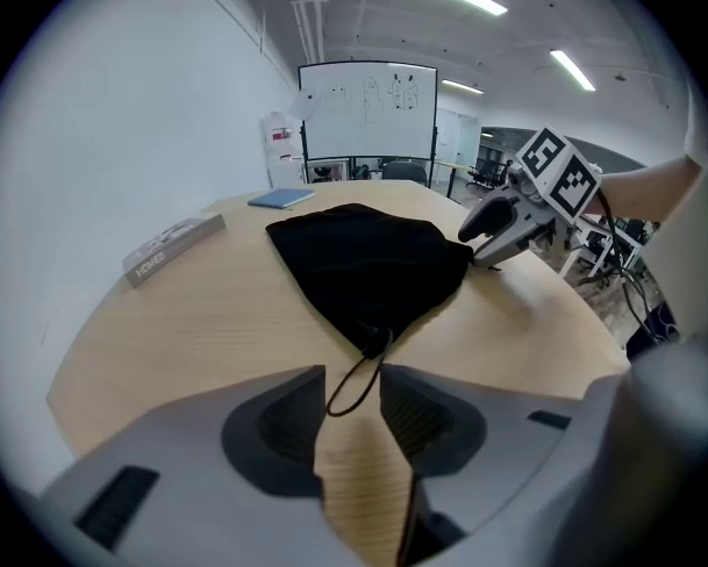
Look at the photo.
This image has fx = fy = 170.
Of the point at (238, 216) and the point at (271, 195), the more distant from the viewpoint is the point at (271, 195).
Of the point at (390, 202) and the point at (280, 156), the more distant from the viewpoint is the point at (280, 156).
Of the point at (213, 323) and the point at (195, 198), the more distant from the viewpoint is the point at (195, 198).
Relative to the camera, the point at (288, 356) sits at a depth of 14 cm.
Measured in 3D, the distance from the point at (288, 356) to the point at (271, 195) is 60 cm.
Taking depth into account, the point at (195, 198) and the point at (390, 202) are 81 cm apart.
